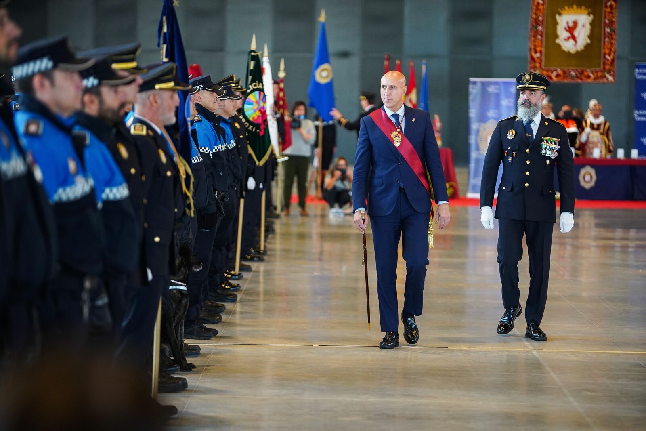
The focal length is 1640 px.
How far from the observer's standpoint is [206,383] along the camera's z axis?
898cm

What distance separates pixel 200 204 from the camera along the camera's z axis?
10773 mm

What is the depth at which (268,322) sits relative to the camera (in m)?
12.2

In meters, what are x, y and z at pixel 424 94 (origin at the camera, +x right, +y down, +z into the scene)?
(2.19, -2.61, 35.34)

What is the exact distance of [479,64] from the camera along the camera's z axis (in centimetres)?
4259

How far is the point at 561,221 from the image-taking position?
11375 millimetres

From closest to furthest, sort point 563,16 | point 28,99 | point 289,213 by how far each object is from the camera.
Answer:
point 28,99 < point 289,213 < point 563,16

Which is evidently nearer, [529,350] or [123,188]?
[123,188]

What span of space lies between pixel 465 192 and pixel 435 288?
74.8ft

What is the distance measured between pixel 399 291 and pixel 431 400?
639 cm

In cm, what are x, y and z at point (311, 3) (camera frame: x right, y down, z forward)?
(-31, -546, 4234)

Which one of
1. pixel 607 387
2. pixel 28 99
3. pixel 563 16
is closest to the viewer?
pixel 28 99

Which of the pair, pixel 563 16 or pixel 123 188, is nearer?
pixel 123 188

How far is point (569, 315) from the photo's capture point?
1301 centimetres

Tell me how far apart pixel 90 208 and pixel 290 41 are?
37111 millimetres

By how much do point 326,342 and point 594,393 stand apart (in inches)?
102

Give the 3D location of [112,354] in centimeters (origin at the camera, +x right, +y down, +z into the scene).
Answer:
(-88, 58, 684)

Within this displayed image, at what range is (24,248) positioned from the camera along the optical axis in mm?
5051

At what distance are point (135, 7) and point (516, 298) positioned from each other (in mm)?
31937

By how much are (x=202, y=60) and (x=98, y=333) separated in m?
36.8

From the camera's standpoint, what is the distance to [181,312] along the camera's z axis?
9.23 meters

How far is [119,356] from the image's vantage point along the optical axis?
23.6 ft

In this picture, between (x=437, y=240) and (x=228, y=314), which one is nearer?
(x=228, y=314)
